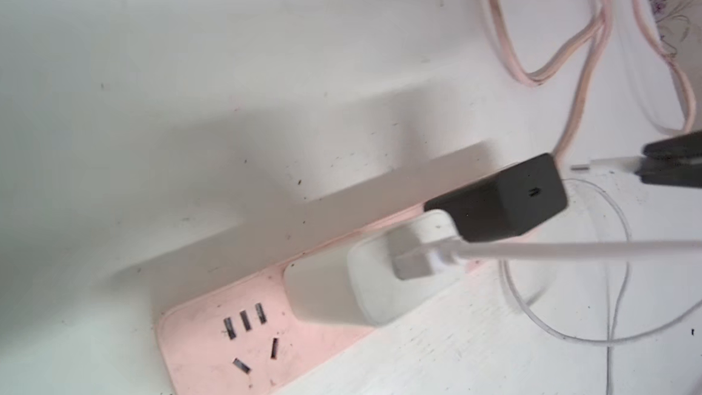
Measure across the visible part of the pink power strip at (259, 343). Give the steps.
Actual size ≈ 4.4 cm
Opposite edges: (224, 286), (284, 384)
Size in the image = sqrt((284 - 224)^2 + (384 - 286)^2) = 115 px
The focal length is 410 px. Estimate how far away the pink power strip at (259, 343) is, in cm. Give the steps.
Distance = focal length * actual size / size in the image = 410 * 4.4 / 115 = 15.7 cm
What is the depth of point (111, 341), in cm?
15.8
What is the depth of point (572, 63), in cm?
37.1
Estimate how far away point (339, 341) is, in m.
0.18
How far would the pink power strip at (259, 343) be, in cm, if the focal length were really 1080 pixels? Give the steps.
Distance = focal length * actual size / size in the image = 1080 * 4.4 / 115 = 41.3 cm
